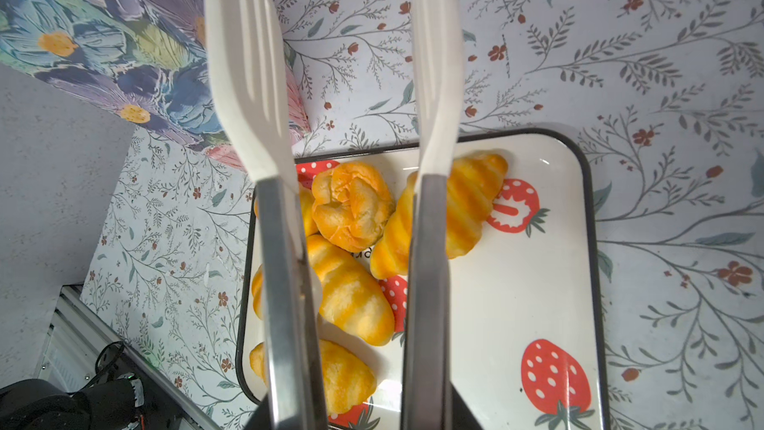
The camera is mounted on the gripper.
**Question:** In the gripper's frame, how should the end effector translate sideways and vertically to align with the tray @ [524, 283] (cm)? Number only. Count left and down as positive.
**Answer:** (-13.9, 6.8)

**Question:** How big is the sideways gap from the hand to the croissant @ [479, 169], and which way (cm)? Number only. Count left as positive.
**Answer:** -10.1

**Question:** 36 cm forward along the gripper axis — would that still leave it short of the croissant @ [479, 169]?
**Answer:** No

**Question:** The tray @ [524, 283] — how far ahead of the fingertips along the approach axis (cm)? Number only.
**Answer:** 12.7

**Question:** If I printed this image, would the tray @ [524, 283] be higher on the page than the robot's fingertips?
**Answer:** Yes

